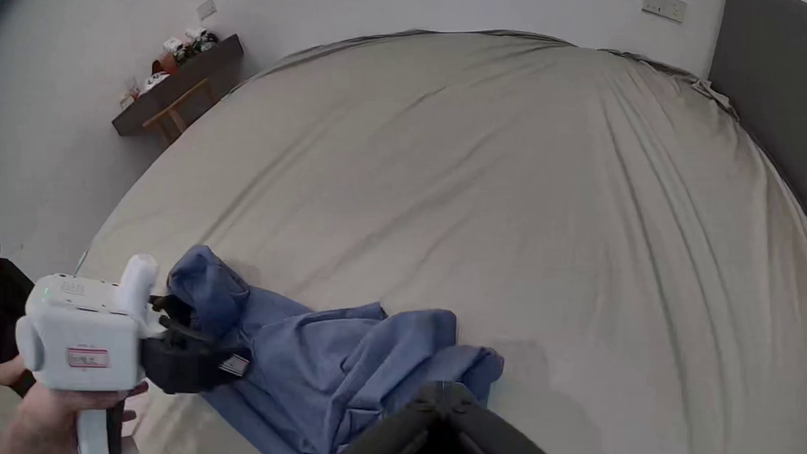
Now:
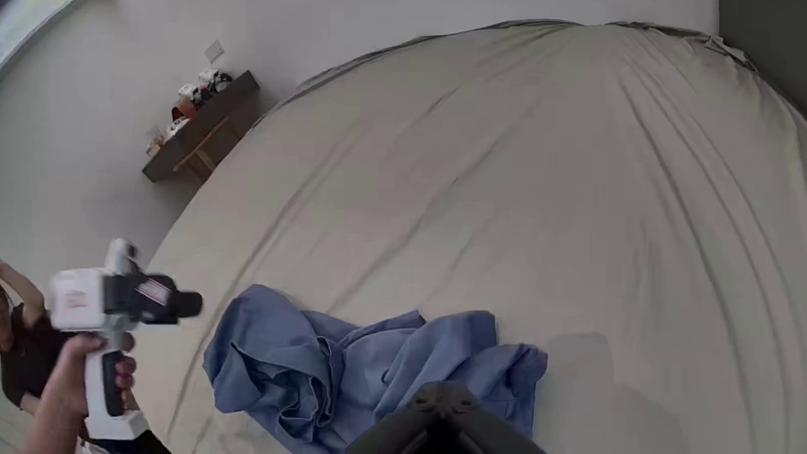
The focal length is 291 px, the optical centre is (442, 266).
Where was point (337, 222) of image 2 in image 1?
[306, 204]
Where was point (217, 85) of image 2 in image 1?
[202, 45]
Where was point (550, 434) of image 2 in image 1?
hidden
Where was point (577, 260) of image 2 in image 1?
[539, 273]
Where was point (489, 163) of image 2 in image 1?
[464, 167]
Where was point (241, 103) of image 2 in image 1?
[222, 67]
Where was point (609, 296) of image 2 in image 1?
[565, 310]
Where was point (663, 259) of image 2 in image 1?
[620, 282]
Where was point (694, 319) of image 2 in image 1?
[643, 340]
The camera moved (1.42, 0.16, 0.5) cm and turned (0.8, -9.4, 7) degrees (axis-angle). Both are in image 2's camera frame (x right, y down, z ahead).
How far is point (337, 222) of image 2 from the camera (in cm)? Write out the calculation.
Same point in image 1: (306, 204)
Lens distortion: too large to triangulate
Depth by eye ≈ 41.0 cm
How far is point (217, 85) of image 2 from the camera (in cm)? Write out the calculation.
Same point in image 1: (202, 45)
Lens distortion: too large to triangulate
Depth by eye ≈ 112.1 cm
